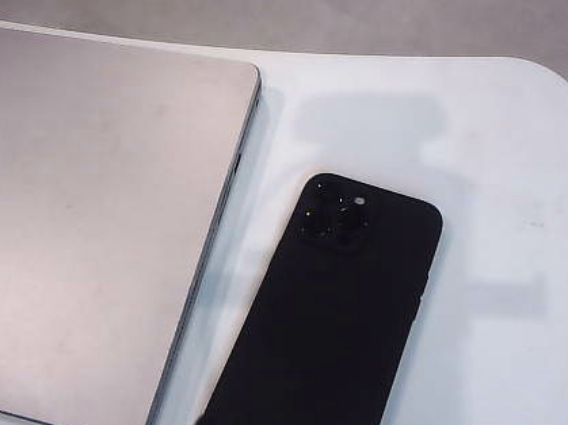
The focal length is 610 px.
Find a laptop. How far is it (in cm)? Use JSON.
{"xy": [35, 179], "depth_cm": 35.8}
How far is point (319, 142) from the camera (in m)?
0.376
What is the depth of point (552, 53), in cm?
122.4
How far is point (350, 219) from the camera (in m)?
0.339
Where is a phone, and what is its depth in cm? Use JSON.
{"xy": [304, 385], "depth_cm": 30.2}
